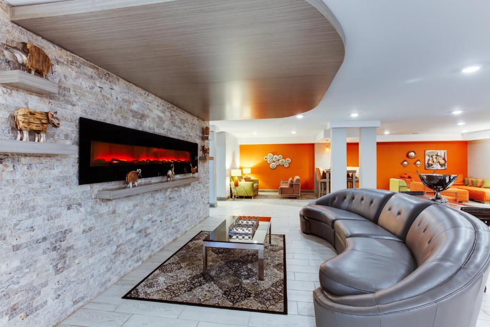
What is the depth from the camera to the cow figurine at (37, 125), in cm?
174.5
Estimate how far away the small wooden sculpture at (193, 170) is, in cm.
475.0
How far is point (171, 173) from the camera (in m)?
3.814
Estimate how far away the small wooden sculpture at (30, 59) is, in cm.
173.5
